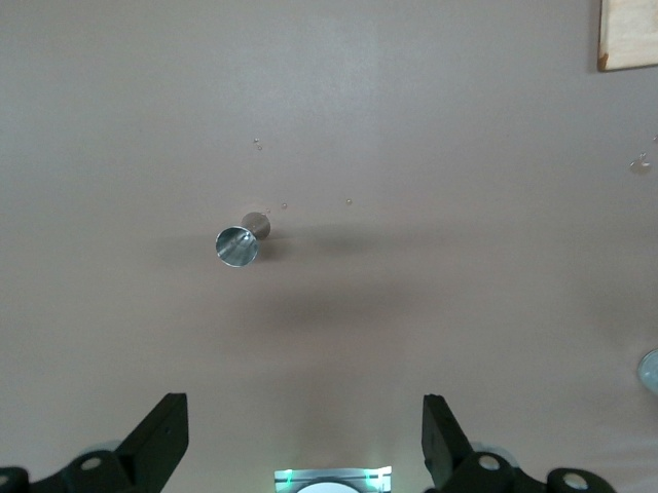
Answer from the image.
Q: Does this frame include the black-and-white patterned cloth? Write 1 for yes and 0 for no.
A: 0
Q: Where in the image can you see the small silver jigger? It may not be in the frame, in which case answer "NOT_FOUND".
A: (x=243, y=241)
